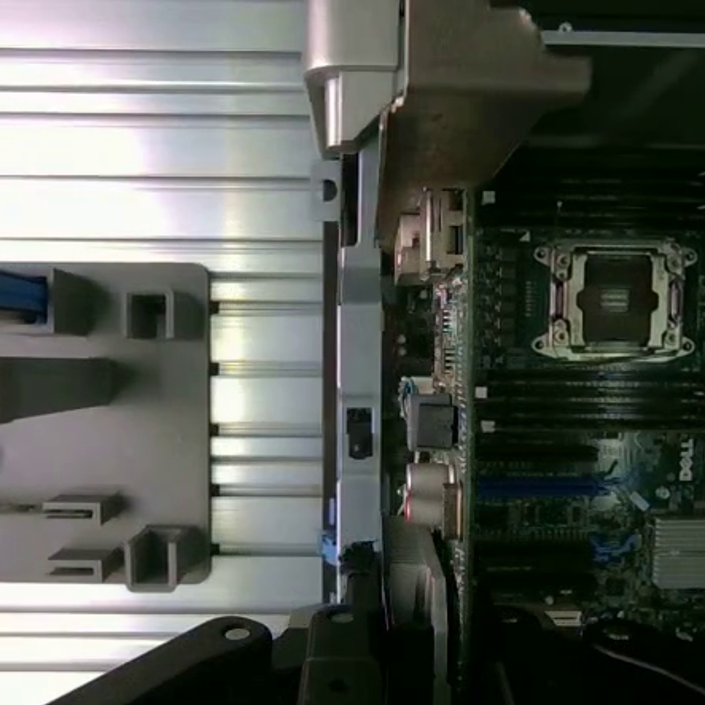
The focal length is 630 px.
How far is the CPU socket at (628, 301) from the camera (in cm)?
38.9
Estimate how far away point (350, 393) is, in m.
0.239
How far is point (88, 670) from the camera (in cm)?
41.4
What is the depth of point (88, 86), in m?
0.394
